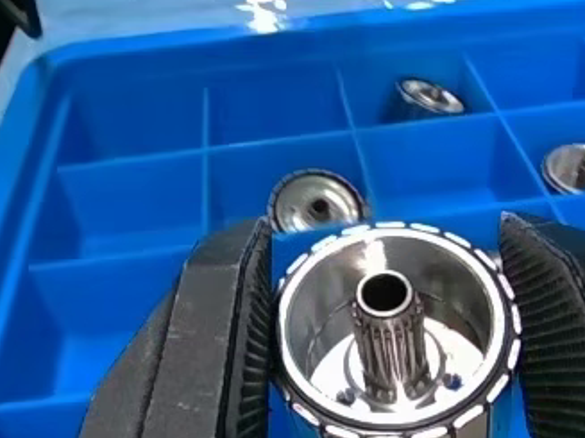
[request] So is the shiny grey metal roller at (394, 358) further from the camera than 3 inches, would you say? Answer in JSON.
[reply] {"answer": true}
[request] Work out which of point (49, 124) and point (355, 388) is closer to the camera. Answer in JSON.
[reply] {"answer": "point (355, 388)"}
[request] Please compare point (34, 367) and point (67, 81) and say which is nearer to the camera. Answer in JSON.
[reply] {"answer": "point (34, 367)"}
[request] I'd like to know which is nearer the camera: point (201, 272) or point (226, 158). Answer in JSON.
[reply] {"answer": "point (201, 272)"}
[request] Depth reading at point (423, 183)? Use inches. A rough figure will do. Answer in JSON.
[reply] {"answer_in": 10}
